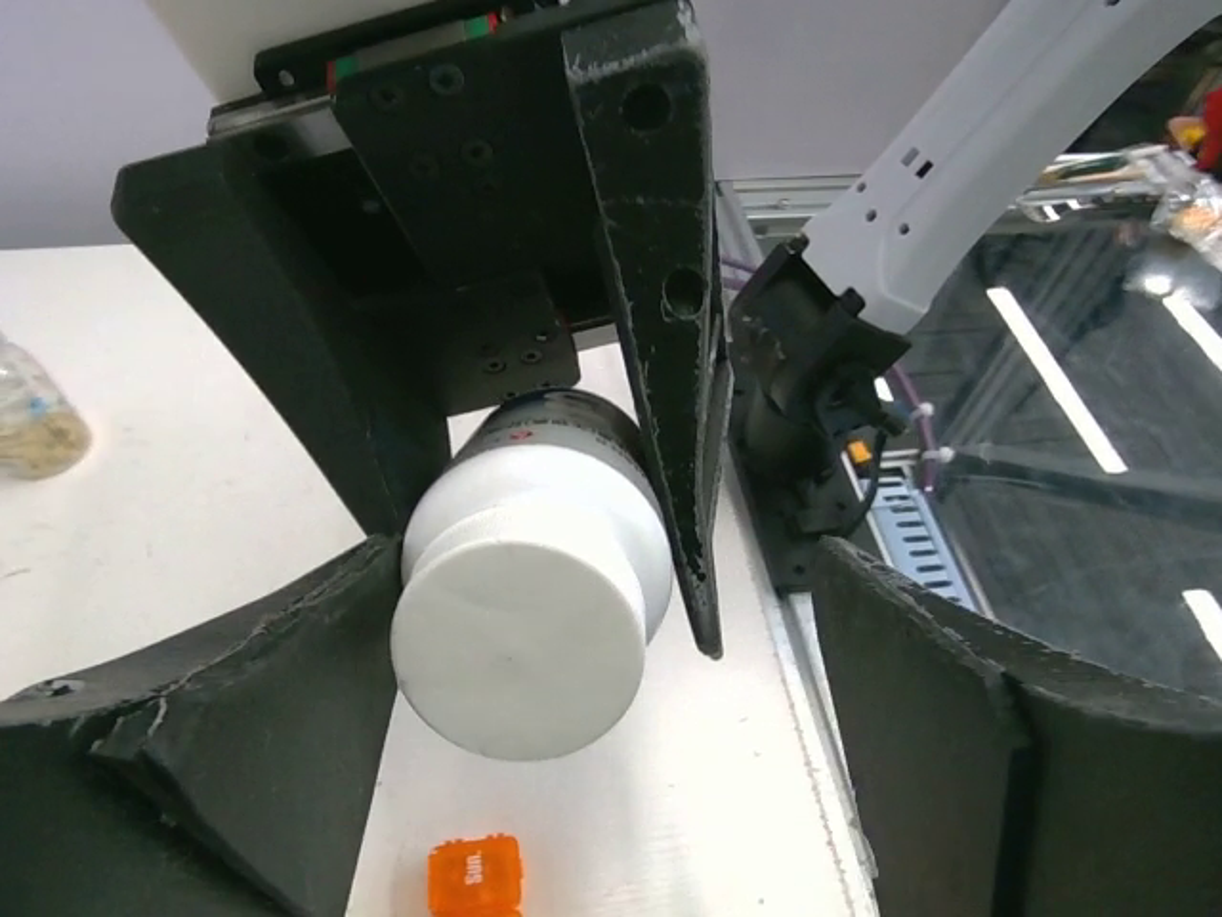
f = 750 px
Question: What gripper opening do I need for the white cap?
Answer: 1.5 inches

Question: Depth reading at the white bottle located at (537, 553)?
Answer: 4.2 inches

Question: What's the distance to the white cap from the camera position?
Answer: 4.3 inches

